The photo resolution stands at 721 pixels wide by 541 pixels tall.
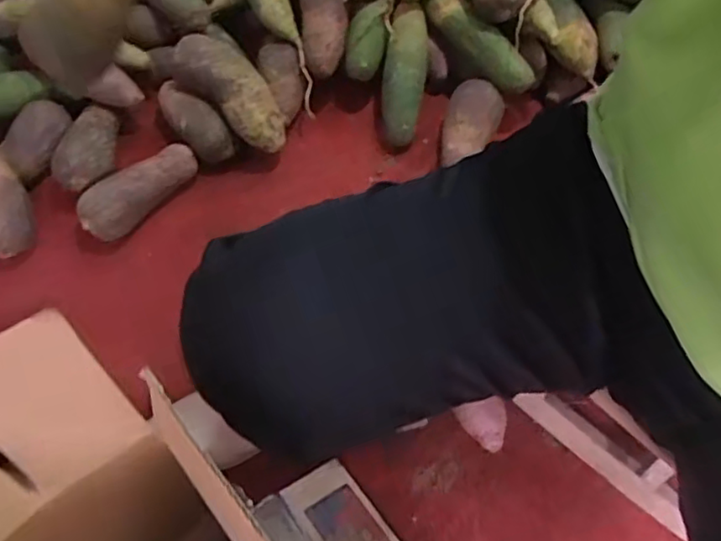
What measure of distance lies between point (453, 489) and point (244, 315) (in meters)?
0.437

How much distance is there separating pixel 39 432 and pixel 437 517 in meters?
0.466

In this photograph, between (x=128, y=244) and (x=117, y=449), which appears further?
(x=128, y=244)

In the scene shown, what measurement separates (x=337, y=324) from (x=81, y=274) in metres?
0.532

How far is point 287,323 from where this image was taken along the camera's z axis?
13.67 inches

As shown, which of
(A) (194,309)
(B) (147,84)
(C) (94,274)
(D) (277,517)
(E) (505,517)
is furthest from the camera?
(B) (147,84)

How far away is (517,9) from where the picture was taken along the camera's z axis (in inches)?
31.73

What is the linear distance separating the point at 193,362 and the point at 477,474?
461mm

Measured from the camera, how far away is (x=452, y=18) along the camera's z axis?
2.778 ft

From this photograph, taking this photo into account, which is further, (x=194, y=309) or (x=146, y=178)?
(x=146, y=178)

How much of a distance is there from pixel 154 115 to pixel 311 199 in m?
0.256

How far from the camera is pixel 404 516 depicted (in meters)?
0.664

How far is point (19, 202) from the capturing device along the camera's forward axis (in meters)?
0.771

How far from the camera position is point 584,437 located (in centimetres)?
68.7

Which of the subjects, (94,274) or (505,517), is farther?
(94,274)

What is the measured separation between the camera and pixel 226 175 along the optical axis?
2.788 ft

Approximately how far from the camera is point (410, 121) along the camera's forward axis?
853mm

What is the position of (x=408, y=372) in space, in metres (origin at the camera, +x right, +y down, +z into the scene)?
(0.027, 0.058, 0.362)

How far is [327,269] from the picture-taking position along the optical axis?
1.171ft

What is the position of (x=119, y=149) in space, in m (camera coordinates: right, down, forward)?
(-0.330, -0.167, 0.838)

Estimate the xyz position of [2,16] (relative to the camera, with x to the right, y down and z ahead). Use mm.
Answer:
(-489, -347, 825)

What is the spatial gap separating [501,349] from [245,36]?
67.7cm

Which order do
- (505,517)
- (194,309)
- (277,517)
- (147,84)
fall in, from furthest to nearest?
(147,84)
(505,517)
(277,517)
(194,309)
